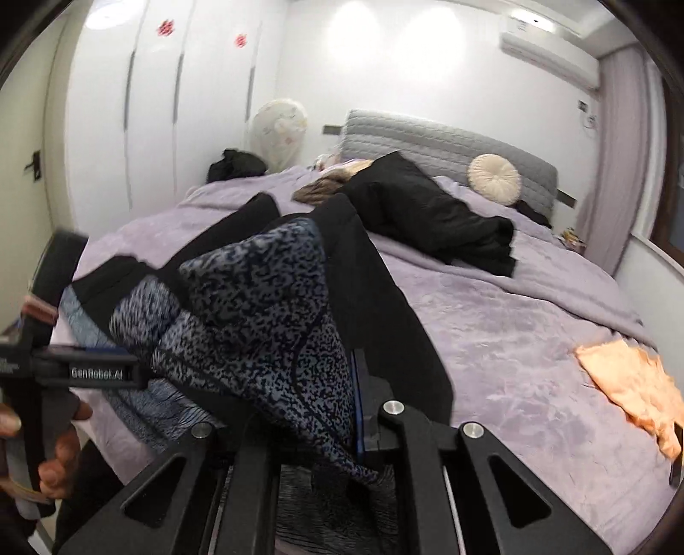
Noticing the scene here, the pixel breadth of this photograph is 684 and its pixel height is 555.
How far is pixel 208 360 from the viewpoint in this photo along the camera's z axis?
2.71 inches

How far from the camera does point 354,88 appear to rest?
5.533 ft

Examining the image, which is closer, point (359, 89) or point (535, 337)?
point (535, 337)

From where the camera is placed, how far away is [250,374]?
6.7cm

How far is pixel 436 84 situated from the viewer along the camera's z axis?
58.17 inches

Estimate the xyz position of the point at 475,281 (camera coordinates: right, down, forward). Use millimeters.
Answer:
(271, -15, 465)

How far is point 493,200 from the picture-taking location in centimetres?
137.4

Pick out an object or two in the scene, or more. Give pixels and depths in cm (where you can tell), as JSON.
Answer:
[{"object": "round cream cushion", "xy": [493, 176], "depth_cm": 135.3}, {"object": "grey padded headboard", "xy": [427, 136], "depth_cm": 153.9}, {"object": "lilac quilted bedspread", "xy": [491, 342], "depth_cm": 35.0}, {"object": "black coat heaped", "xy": [423, 213], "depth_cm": 51.2}, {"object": "orange garment", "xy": [633, 384]}]

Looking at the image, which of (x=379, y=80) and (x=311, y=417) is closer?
(x=311, y=417)

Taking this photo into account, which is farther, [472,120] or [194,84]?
[472,120]

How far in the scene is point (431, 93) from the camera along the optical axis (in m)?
1.522

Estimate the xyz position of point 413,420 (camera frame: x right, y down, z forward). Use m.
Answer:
(0.024, 0.041, 0.073)

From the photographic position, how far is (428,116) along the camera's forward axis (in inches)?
63.36

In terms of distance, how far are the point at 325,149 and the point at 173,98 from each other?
50.82 inches

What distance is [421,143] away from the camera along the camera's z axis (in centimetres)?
156.9

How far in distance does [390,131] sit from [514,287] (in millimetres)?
1601

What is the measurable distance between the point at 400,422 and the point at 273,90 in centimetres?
261.4

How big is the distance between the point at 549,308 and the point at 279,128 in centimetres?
200.1
